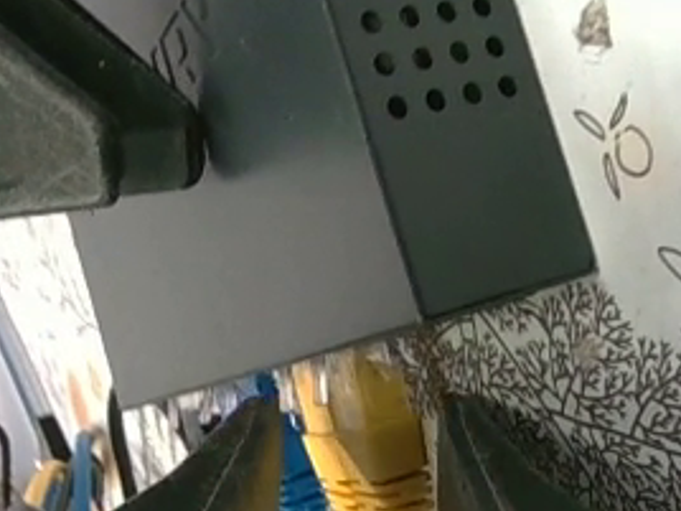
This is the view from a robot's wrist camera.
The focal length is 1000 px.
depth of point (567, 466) It's 131 mm away.
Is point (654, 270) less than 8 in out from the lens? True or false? true
